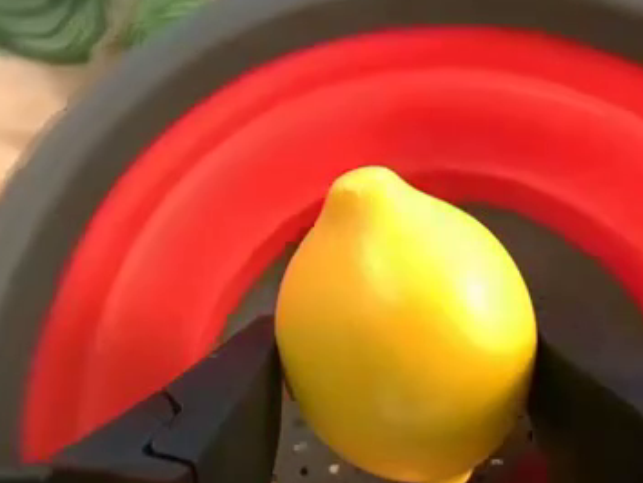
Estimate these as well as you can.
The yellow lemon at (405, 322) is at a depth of 8.4cm.
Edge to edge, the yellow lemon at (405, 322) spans 4.2cm.
